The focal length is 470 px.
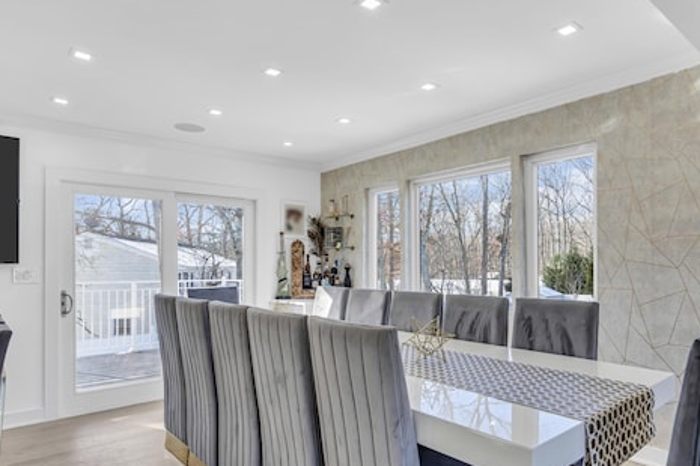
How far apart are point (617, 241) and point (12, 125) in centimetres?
457

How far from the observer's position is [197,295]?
15.7ft

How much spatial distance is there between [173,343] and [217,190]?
2.35 m

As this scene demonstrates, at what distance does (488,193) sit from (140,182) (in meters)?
3.12

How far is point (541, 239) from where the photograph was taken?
3.45 m

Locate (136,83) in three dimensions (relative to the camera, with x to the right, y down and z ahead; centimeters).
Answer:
(-137, -96, 325)

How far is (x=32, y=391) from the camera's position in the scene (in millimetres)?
3871

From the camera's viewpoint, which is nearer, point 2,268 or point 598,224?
point 598,224

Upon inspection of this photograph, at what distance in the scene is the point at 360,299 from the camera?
3468mm

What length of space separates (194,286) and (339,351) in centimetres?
370

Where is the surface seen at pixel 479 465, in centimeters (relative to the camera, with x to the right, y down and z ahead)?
(35, 63, 120)

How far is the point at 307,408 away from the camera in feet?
5.48

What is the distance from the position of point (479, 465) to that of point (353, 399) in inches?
16.5

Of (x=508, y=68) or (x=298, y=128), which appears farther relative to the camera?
(x=298, y=128)

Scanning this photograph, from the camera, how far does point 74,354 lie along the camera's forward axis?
4.10m

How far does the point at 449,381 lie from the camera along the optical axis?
5.78 feet

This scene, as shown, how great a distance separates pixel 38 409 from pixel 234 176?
2.65m

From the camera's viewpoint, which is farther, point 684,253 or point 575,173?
point 575,173

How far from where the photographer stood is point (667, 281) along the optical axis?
262cm

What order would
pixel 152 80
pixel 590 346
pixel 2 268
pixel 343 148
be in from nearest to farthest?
pixel 590 346 → pixel 152 80 → pixel 2 268 → pixel 343 148

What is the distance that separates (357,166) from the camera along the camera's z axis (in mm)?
5183

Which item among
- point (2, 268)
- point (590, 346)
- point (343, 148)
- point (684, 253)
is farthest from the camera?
point (343, 148)

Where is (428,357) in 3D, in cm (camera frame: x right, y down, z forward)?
(39, 61, 222)
